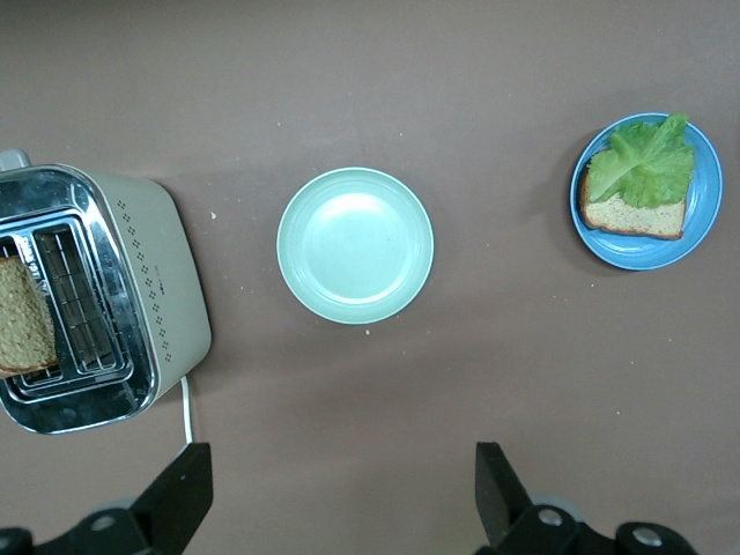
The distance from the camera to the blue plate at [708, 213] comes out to 57.0 centimetres.
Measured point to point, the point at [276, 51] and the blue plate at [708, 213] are 58.5 centimetres apart.
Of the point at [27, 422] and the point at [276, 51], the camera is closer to the point at [27, 422].
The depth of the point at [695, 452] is 64.3 centimetres.
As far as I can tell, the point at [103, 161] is 56.7 centimetres from the camera.
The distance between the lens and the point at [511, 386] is 62.2 centimetres.
